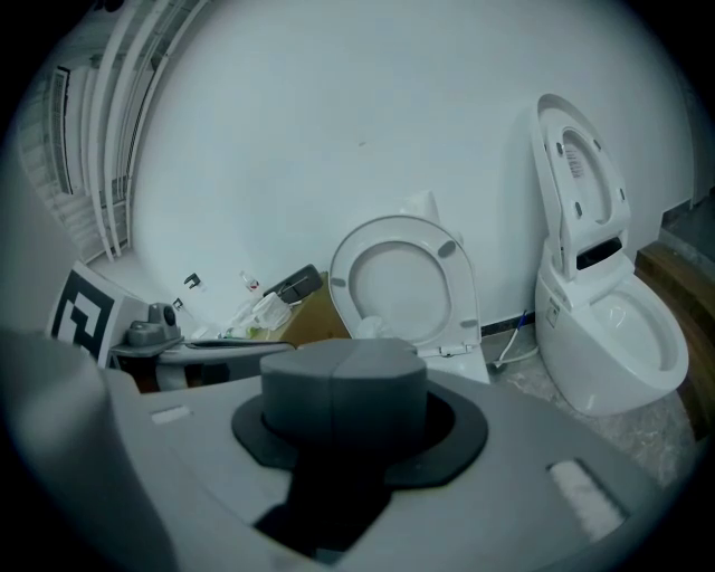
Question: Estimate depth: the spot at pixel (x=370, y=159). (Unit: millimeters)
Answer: Approximately 497 mm

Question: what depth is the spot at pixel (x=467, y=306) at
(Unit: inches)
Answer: Approximately 13.7 in

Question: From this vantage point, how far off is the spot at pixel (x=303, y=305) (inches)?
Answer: Approximately 23.5 in

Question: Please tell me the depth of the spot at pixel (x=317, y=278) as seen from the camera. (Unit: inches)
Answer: Approximately 25.7 in

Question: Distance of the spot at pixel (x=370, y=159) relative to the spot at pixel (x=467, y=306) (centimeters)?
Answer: Approximately 54.3 cm

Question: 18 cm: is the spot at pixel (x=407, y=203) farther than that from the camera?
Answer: Yes

